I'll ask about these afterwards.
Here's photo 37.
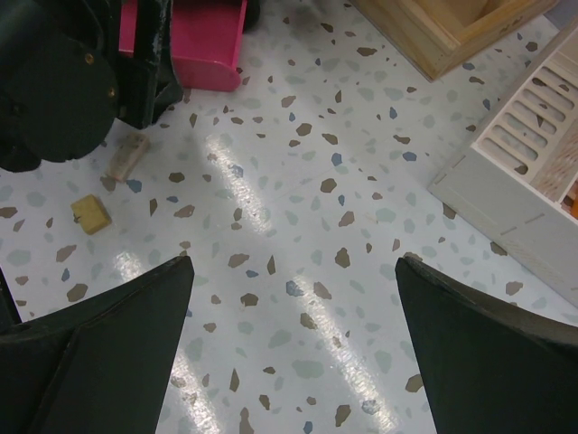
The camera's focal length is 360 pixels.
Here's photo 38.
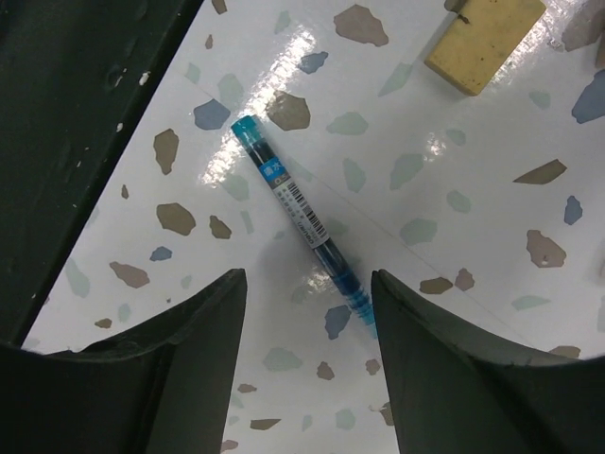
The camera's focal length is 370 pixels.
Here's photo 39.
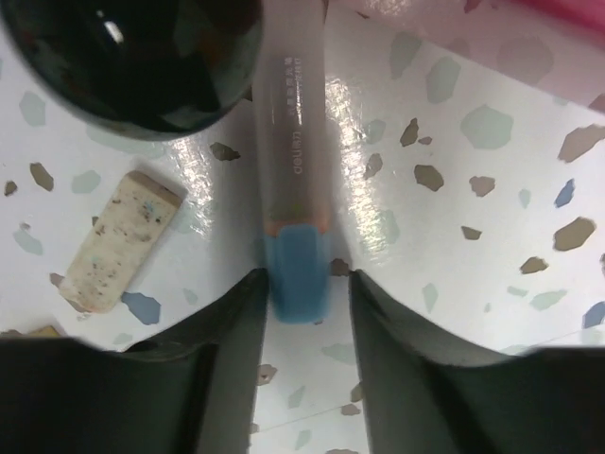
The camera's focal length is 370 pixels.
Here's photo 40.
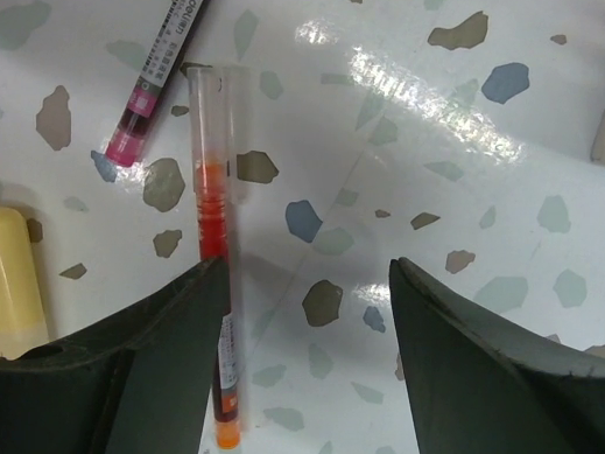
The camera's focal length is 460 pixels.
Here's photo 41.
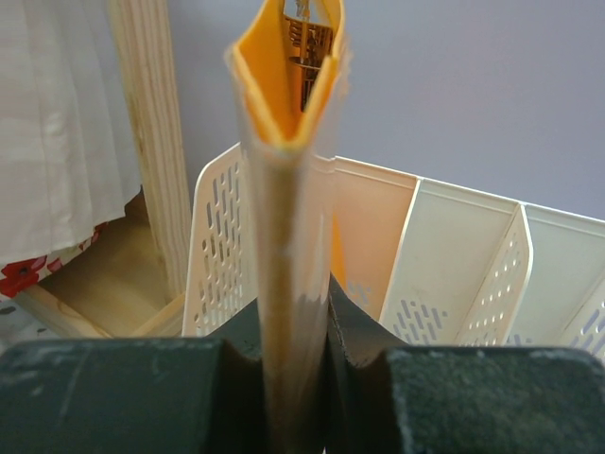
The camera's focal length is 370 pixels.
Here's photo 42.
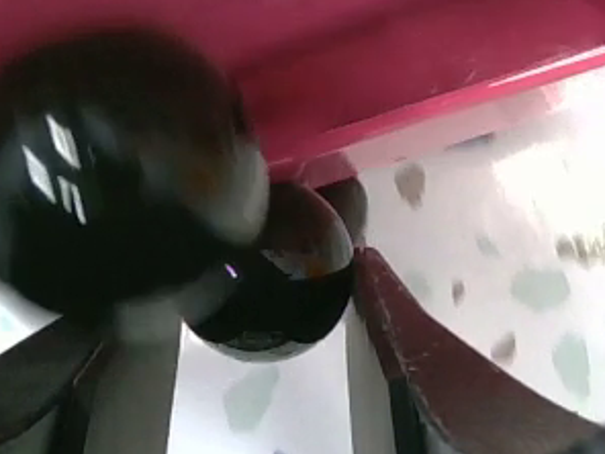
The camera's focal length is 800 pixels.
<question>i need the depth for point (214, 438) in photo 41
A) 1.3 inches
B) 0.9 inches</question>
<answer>A</answer>
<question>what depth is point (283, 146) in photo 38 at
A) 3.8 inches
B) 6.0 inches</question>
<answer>B</answer>
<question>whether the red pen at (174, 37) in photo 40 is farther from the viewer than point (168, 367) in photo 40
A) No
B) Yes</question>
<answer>B</answer>
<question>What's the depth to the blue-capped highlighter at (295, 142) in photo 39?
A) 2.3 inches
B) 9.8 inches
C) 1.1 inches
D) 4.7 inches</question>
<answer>D</answer>
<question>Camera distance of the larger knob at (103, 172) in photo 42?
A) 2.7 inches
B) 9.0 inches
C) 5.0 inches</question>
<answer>A</answer>
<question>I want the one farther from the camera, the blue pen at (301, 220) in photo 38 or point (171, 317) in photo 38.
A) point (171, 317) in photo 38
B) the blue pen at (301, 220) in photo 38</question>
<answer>B</answer>
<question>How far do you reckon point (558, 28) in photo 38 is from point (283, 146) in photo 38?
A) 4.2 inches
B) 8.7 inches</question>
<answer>A</answer>
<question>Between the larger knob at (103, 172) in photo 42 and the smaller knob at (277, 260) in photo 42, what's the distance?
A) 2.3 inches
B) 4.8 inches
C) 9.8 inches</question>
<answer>A</answer>
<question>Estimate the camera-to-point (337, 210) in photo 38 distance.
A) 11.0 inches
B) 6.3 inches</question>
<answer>B</answer>
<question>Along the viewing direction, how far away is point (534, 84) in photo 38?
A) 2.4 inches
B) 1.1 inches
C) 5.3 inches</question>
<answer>C</answer>
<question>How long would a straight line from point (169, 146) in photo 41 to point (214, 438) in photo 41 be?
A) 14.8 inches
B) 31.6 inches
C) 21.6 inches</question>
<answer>A</answer>
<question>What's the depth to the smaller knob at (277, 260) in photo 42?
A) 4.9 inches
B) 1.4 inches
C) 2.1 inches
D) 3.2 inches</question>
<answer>A</answer>
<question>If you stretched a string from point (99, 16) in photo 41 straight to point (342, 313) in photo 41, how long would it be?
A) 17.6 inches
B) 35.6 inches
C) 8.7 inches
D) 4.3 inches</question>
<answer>A</answer>
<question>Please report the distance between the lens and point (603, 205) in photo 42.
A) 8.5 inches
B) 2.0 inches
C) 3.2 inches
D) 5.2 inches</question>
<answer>A</answer>
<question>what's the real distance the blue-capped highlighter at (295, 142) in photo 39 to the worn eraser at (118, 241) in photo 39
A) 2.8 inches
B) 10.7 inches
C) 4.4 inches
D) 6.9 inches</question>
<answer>A</answer>
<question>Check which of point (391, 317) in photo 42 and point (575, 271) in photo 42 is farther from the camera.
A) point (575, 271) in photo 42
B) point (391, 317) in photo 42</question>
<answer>A</answer>
